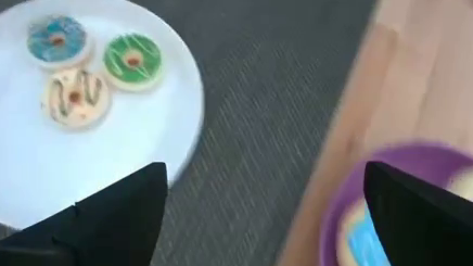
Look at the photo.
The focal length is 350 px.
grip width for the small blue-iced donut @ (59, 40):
0.046 m
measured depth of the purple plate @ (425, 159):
0.293 m
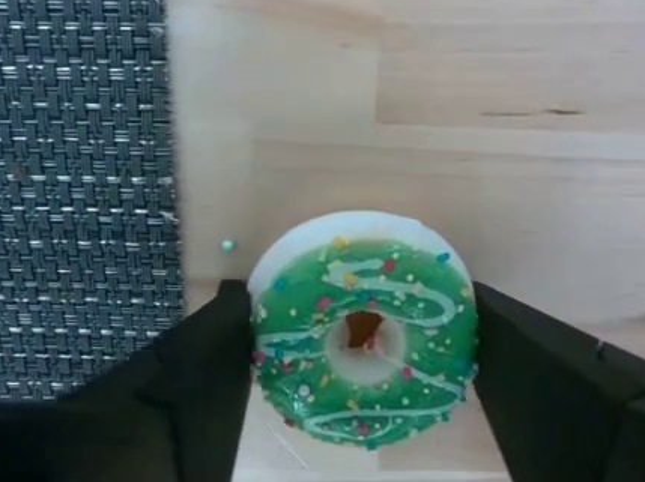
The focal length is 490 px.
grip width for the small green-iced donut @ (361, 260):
0.041 m
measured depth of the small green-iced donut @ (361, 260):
0.085 m
